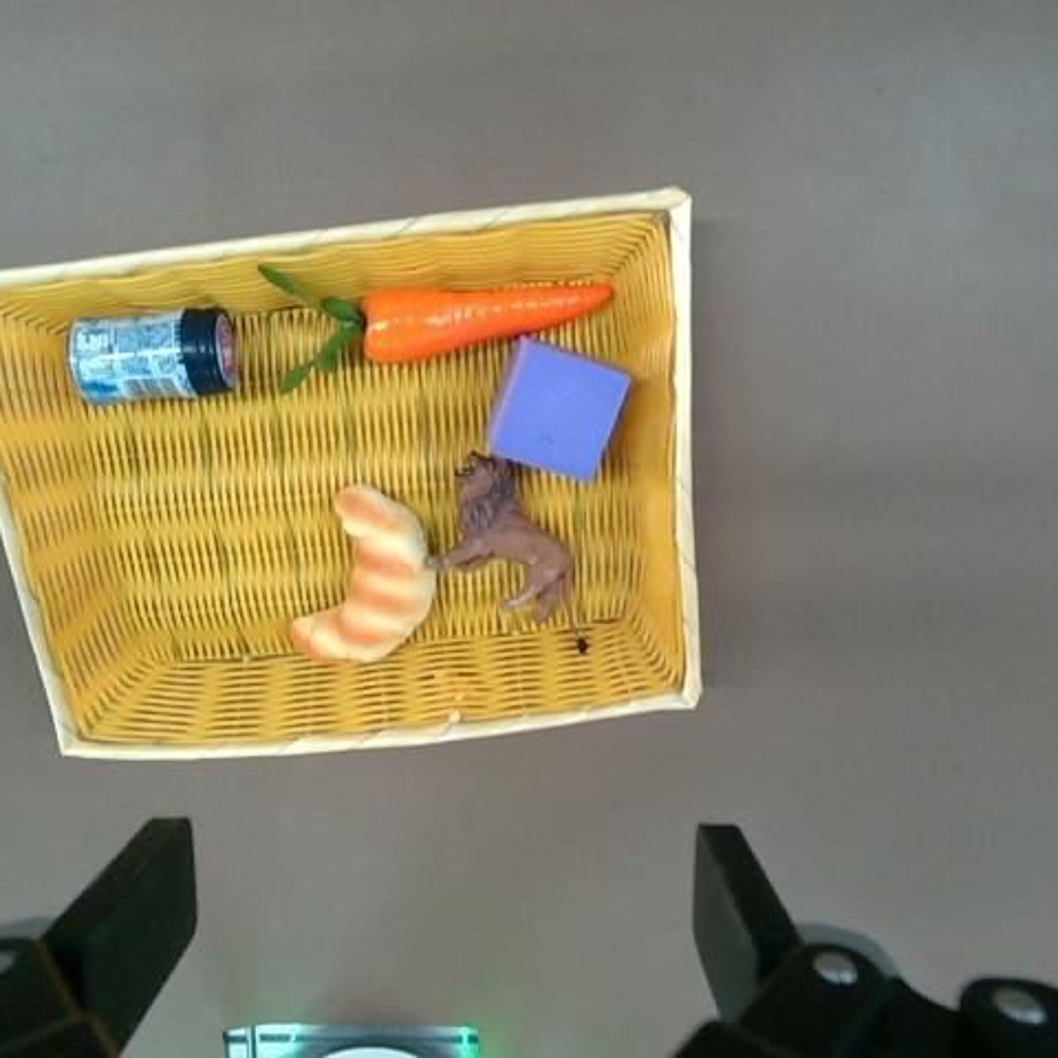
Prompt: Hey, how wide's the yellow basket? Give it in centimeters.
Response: 38.2 centimeters

